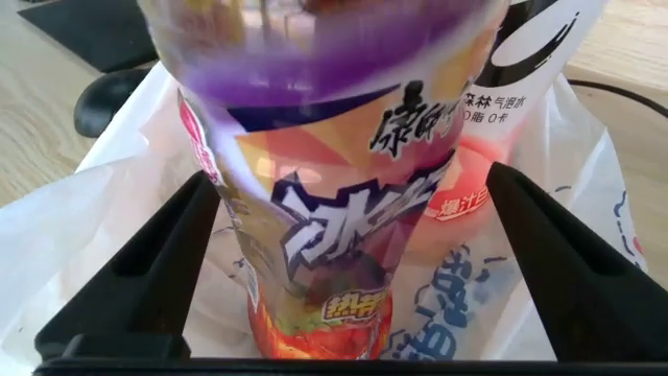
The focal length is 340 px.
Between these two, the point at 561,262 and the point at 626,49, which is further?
the point at 626,49

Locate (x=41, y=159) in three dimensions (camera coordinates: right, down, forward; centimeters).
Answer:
(-21.0, -2.2, 24.7)

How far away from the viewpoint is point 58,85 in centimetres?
31.5

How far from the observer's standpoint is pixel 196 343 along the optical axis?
0.151 meters

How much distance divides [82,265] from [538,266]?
0.166m

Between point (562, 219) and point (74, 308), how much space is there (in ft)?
0.376

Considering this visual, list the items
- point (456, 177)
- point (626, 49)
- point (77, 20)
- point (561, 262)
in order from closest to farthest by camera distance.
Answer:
1. point (561, 262)
2. point (456, 177)
3. point (626, 49)
4. point (77, 20)

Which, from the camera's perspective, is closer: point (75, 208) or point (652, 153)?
point (75, 208)

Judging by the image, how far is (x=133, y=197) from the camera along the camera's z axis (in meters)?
0.175

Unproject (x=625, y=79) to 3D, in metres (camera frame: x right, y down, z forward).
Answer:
(0.268, -0.101, 0.318)

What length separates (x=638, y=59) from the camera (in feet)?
1.030

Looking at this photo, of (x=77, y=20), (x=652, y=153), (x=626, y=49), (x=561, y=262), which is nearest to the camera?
(x=561, y=262)

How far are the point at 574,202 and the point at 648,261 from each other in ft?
0.287

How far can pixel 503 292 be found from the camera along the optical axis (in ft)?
0.517

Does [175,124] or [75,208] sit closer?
[75,208]

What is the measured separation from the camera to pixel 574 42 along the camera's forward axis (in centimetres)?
9.6

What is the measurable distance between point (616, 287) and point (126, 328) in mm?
98

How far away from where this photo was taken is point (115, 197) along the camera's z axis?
16.4 centimetres

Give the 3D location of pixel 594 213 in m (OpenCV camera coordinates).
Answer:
(0.110, 0.010, 0.146)

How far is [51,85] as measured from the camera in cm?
31.5

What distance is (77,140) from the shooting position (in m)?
0.261

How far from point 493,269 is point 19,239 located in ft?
0.655

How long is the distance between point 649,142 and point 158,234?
1.085ft
